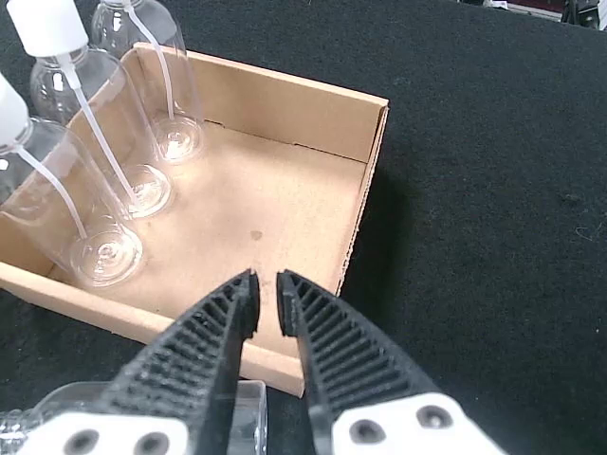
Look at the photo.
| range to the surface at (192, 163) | 26.6 cm |
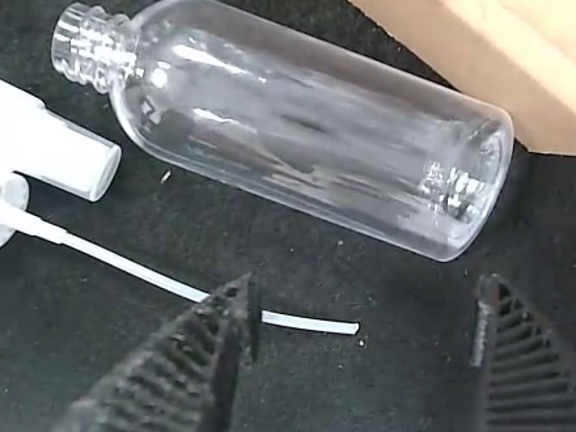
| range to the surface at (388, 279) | 17.4 cm |
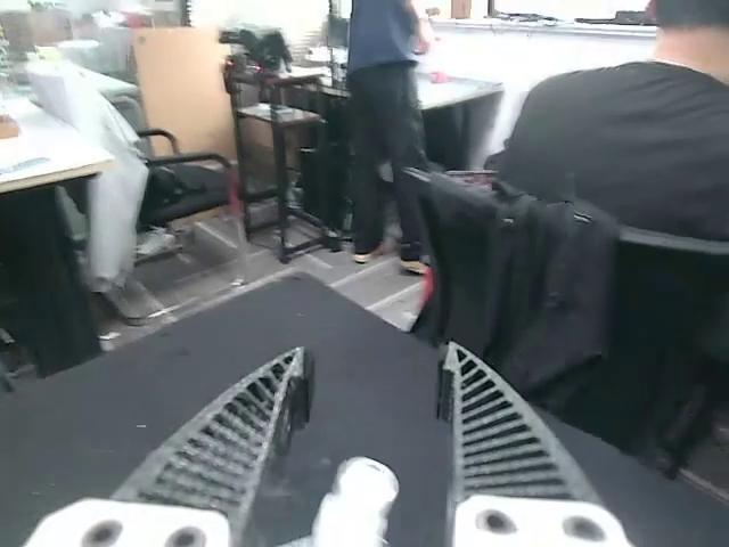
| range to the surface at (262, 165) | 242.7 cm |
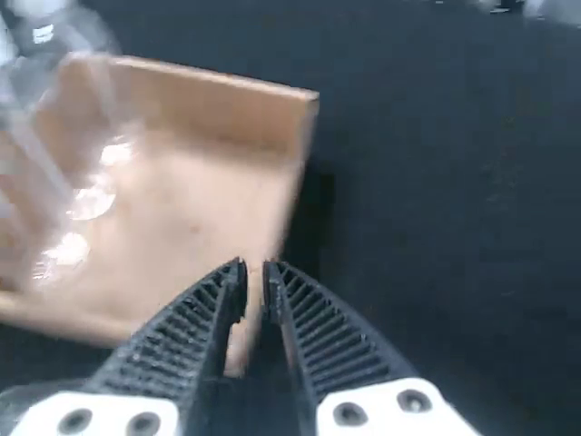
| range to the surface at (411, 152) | 27.4 cm |
